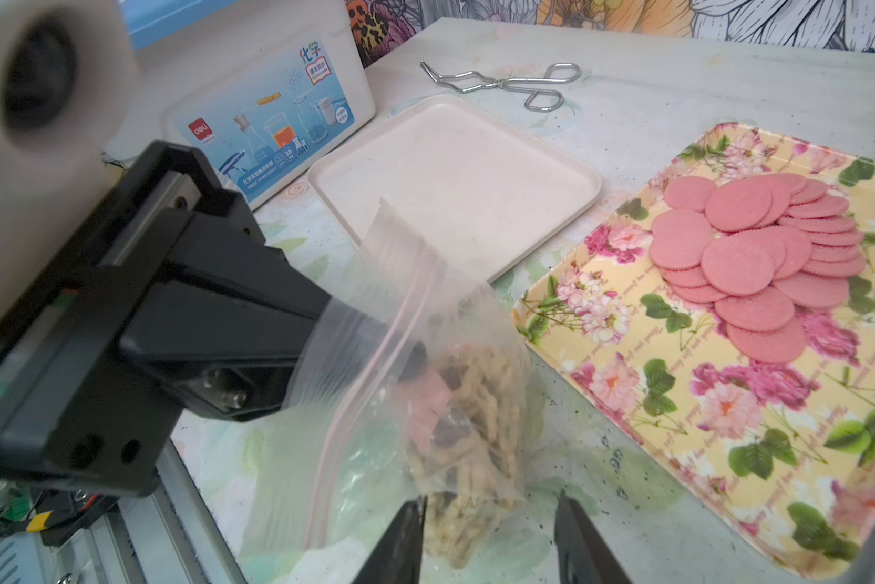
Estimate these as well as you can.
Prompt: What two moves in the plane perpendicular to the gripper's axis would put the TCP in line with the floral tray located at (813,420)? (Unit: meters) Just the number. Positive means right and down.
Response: 0.184, 0.053

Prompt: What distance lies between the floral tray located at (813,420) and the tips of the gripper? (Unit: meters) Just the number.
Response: 0.214

